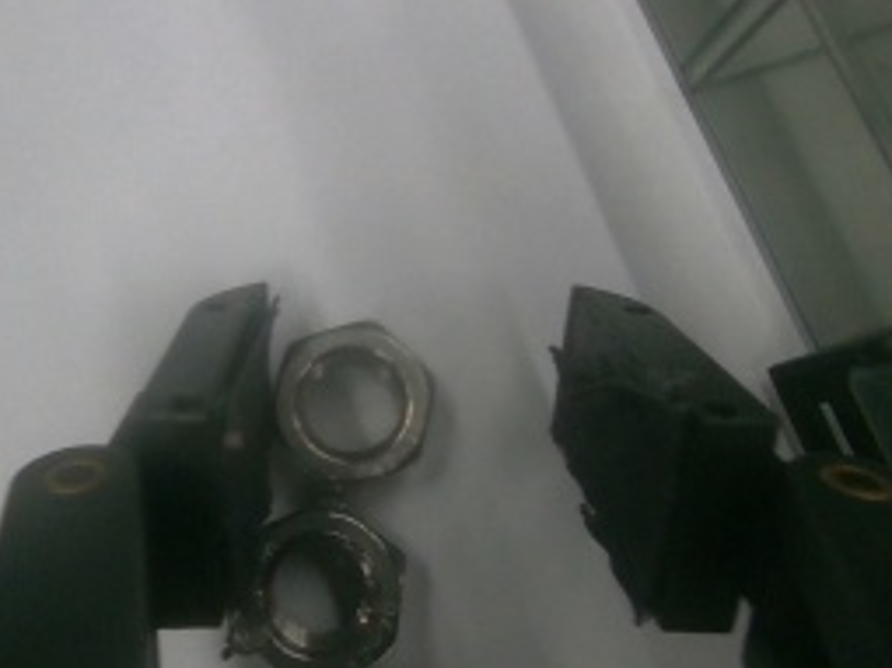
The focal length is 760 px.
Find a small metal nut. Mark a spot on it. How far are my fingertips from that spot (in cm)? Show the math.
Where the fingertips would meet: pixel (401, 351), depth: about 11.2 cm
Small metal nut: pixel (355, 340), depth: about 10.2 cm
Forward = object depth - fingertip depth = 10.2 - 11.2 = -1.0 cm
Right of the fingertips: about -0.7 cm
Down from the fingertips: about -0.2 cm
Distance = sqrt(forward^2 + right^2 + down^2) = sqrt((-1.0)^2 + (-0.7)^2 + (-0.2)^2) = 1.2 cm
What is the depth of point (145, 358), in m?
0.114
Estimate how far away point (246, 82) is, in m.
0.124
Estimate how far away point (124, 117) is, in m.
0.123
